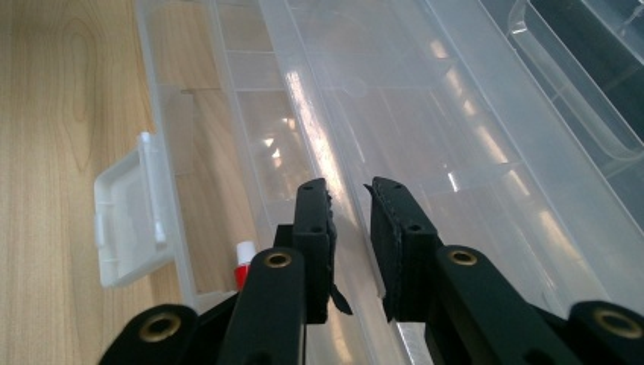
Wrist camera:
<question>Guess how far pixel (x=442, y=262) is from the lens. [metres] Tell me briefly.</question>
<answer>I'd say 0.068m.</answer>
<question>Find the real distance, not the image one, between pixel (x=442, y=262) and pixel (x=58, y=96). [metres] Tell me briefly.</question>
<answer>About 0.328m apart.</answer>
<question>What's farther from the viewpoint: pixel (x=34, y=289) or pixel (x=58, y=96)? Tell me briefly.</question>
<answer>Pixel (x=58, y=96) is deeper.</answer>
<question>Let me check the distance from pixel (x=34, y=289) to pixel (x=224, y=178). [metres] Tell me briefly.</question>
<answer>About 0.142m apart.</answer>
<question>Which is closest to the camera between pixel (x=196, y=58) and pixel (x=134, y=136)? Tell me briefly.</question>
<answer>Pretty sure it's pixel (x=134, y=136).</answer>
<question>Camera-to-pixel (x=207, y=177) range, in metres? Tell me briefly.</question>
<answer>Approximately 0.277m.</answer>
